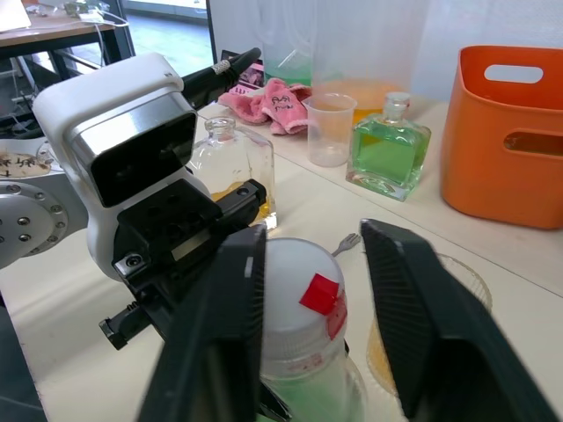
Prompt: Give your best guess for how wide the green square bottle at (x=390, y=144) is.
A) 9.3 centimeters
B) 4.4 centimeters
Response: A

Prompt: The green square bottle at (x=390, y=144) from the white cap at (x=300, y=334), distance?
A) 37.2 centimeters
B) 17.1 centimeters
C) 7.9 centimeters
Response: A

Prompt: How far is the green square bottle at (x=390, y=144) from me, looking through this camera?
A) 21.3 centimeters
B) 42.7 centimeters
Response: B

